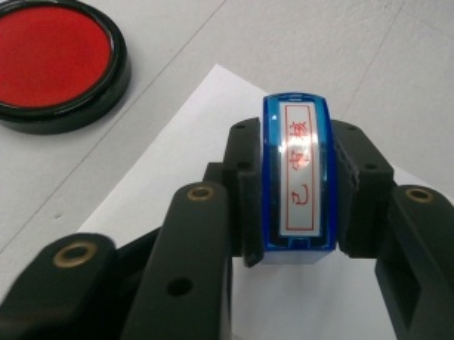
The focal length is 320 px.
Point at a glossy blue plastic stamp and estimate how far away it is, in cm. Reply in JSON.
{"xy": [297, 150], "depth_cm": 9.6}
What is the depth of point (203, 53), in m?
0.170
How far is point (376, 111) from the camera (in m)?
0.174
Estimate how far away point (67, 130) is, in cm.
14.2
